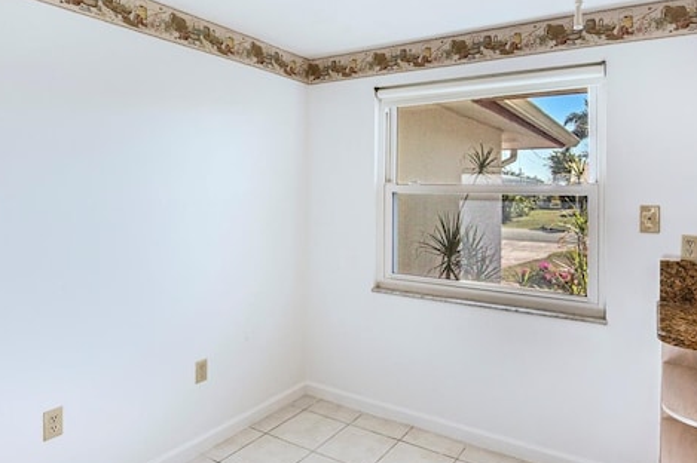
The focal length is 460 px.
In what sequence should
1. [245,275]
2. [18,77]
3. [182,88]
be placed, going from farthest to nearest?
1. [245,275]
2. [182,88]
3. [18,77]

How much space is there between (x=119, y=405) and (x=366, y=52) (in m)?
2.32

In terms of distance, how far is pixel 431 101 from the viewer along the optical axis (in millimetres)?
2727

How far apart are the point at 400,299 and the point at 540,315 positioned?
83cm

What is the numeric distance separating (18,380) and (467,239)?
7.17 ft

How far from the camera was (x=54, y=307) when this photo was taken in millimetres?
1995

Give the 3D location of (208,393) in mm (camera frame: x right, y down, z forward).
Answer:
(-751, 883, 2662)

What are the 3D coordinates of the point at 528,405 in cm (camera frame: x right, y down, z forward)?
(95, 91, 242)

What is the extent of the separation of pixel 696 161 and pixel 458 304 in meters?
1.35

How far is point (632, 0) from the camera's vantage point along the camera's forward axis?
1.96 metres

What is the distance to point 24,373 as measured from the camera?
1.93m

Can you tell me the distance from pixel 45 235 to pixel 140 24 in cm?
104

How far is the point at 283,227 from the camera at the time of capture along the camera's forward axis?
305 cm

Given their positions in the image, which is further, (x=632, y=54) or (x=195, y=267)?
(x=195, y=267)

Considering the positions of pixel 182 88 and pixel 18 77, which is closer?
pixel 18 77

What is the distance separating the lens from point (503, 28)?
2.36 meters

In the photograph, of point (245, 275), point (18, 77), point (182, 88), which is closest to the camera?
point (18, 77)

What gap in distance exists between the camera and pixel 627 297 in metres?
2.11

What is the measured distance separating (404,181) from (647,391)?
67.0 inches

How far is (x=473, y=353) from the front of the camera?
2579 mm

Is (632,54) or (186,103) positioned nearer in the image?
(632,54)

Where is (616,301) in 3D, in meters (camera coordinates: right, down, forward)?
(1.28, 0.34, 2.14)

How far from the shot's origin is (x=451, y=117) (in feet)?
9.02
